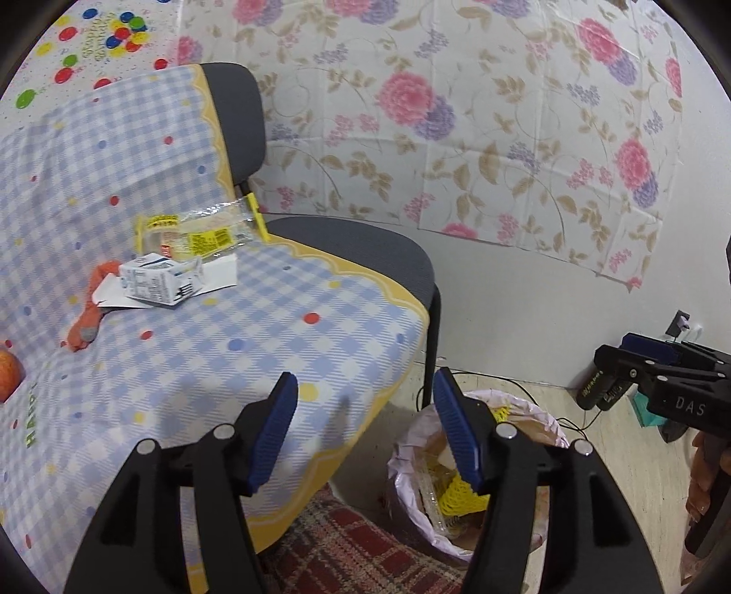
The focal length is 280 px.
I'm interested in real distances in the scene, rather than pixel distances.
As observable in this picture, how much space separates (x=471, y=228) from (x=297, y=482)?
0.540 m

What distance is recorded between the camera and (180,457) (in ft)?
0.207

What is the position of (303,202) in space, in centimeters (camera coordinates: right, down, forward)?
(-14.2, -24.6, 61.3)

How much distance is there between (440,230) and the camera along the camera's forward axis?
0.563 m

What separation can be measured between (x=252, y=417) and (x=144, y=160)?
44.5cm

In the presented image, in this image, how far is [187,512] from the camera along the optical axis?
0.113 metres

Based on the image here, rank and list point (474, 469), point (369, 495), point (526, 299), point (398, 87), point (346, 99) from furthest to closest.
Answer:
point (526, 299), point (369, 495), point (346, 99), point (398, 87), point (474, 469)

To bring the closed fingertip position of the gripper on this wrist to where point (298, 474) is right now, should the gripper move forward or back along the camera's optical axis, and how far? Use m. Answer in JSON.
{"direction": "forward", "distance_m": 0.045}

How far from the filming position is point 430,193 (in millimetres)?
523

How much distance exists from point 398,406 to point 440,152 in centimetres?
61.0

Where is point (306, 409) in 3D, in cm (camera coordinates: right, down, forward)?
(-4.2, 7.2, 19.0)

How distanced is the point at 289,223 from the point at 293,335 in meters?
0.279

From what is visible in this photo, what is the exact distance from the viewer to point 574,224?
450 millimetres

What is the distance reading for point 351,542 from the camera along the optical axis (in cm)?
19.7

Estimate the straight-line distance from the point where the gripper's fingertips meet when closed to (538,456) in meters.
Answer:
0.086

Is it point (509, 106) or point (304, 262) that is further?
point (509, 106)

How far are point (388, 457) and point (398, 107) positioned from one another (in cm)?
74.8

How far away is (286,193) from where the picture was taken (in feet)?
2.003

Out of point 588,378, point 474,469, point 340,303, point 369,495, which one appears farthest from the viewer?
point 588,378

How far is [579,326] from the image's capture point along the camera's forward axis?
57.8 cm

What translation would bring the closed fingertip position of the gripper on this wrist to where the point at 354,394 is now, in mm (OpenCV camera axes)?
(-8, 33, 85)

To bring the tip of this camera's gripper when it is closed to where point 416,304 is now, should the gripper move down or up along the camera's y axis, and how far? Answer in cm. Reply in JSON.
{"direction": "up", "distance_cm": 3.8}

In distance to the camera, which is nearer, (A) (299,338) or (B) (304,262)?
(A) (299,338)

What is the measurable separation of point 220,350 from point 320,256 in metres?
0.178

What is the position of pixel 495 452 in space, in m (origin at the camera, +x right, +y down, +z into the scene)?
(0.038, 0.041, 0.067)

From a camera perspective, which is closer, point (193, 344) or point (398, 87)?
point (193, 344)

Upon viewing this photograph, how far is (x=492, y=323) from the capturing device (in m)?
0.658
